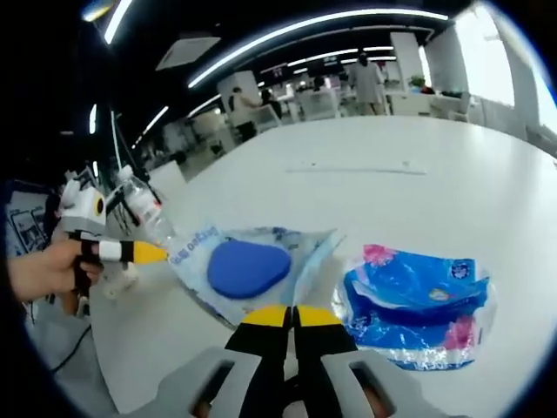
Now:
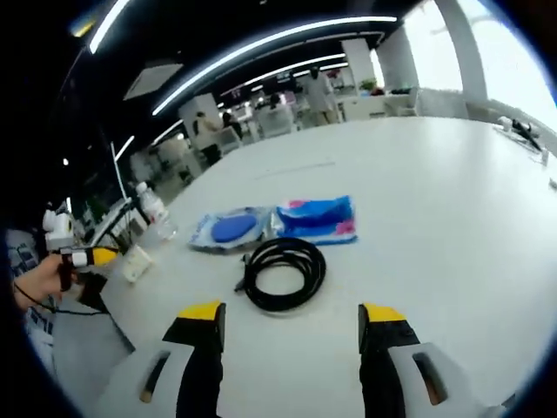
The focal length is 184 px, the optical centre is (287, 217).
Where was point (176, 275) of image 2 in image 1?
[154, 322]
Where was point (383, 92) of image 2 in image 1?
[433, 92]
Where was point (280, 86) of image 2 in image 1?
[326, 70]
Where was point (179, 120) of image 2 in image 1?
[217, 95]
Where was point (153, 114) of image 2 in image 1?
[189, 86]
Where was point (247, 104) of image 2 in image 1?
[288, 85]
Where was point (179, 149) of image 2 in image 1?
[215, 123]
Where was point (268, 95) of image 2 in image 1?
[312, 77]
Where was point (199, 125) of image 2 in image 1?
[235, 101]
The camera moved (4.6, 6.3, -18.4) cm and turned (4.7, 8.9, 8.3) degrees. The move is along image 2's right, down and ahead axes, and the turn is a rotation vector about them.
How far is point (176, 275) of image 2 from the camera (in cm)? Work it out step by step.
Match in image 1: (154, 322)
Lens distortion: too large to triangulate
Estimated depth ≈ 31.1 cm
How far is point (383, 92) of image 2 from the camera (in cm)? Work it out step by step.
Match in image 1: (433, 92)
Lens distortion: too large to triangulate
Estimated depth ≈ 240.6 cm
